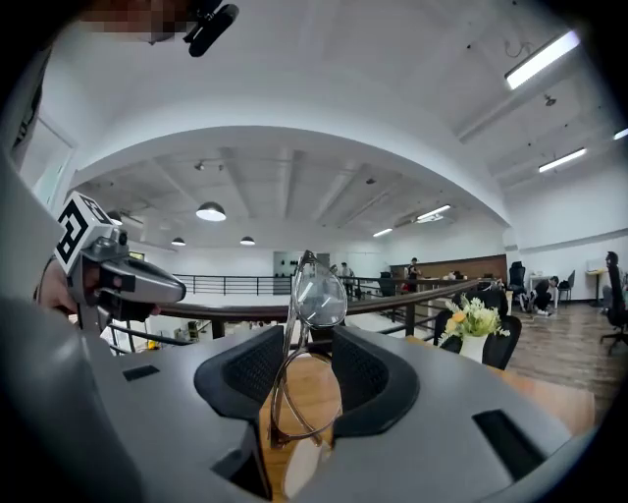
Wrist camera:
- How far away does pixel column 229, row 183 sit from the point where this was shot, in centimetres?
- About 340.1 centimetres.
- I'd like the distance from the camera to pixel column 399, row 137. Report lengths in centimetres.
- 114.0 centimetres, roughly.
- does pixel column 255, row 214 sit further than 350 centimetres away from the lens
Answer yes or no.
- yes
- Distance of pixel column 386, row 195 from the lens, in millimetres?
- Its depth is about 3959 millimetres.
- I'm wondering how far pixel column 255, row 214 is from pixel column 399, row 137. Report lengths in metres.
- About 5.378 metres.
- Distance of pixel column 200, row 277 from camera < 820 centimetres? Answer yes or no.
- yes
